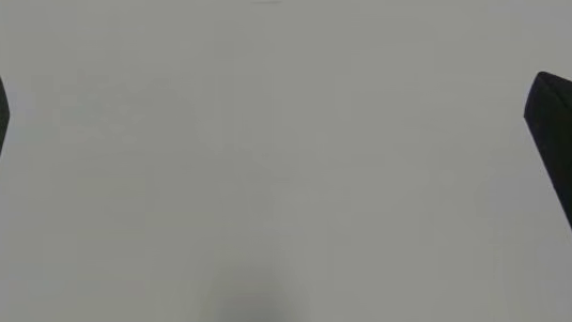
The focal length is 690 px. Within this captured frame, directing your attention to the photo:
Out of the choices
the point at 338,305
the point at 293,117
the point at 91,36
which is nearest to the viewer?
the point at 338,305

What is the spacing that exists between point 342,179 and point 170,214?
6.2 cm

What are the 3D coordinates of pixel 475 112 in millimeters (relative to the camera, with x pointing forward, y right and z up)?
(276, 73, 19)

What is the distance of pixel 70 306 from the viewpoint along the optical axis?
203mm

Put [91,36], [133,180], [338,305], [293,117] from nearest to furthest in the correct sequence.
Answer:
1. [338,305]
2. [133,180]
3. [293,117]
4. [91,36]

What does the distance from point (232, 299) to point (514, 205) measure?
10.4 centimetres

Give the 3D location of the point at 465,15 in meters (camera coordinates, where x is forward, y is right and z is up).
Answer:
(0.323, 0.082, 0.067)

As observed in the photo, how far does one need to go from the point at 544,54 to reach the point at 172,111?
16.4 cm

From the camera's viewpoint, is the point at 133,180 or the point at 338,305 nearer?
the point at 338,305

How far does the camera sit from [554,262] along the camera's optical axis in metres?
0.230

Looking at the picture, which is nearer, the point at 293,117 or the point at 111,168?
the point at 111,168

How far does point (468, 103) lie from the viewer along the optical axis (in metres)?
0.280

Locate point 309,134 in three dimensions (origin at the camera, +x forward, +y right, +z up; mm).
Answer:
(261, 8, 10)

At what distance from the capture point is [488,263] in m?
0.227

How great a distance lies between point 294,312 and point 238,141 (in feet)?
0.239

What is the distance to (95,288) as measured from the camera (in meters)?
0.207

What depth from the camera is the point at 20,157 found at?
24.0cm

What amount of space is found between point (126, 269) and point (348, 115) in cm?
10.6

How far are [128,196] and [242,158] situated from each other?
4.3 centimetres

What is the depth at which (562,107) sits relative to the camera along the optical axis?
114 millimetres

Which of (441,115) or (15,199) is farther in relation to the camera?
(441,115)

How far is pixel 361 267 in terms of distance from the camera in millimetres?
221

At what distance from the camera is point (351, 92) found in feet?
0.914
